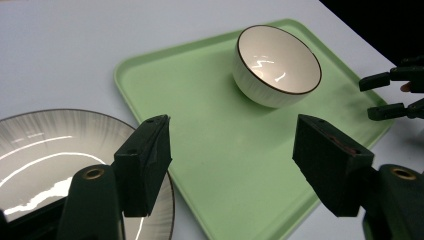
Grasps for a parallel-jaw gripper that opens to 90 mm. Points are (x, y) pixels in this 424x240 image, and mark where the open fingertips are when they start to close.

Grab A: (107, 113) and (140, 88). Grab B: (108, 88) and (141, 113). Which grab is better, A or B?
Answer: A

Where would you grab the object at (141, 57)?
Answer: [[165, 44], [186, 58]]

